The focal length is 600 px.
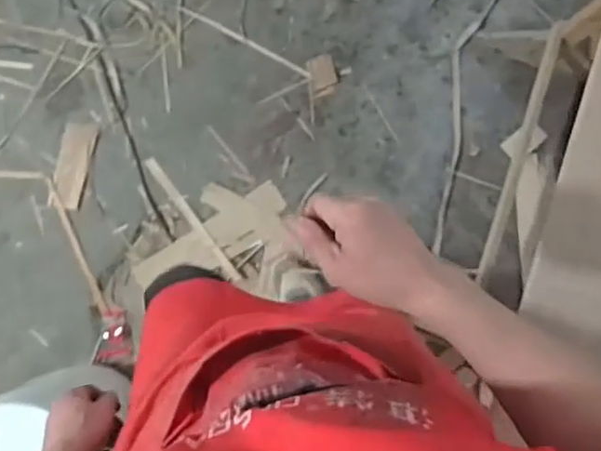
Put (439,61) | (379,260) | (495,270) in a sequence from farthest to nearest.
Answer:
(439,61) → (495,270) → (379,260)

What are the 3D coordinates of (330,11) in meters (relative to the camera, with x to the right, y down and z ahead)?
(0.082, -0.573, 1.538)

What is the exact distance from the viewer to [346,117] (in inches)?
60.69

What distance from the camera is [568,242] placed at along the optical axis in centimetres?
81.4

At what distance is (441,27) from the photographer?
1.539 m

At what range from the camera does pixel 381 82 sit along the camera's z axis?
1538mm

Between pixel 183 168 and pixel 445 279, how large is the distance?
44.90 inches

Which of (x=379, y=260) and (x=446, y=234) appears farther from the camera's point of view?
(x=446, y=234)

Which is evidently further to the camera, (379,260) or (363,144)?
(363,144)

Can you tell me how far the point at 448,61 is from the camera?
1.530m

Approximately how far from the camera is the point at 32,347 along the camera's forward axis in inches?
63.40

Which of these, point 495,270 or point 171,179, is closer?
point 495,270

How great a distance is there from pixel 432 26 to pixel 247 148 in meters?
0.584

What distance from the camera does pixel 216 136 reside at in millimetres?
1560

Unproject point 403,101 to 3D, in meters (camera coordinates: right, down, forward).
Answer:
(0.269, -0.328, 1.542)

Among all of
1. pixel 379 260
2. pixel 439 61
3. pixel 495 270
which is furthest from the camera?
pixel 439 61

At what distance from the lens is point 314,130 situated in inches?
60.44

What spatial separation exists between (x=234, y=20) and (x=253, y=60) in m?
0.122

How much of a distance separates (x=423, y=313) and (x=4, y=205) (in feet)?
4.550

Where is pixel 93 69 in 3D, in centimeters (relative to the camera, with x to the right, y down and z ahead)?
(-54.6, -41.8, 155.2)

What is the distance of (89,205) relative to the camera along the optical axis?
156.4 centimetres

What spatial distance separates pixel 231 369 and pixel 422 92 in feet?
3.726

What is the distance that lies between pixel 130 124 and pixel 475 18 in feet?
3.153
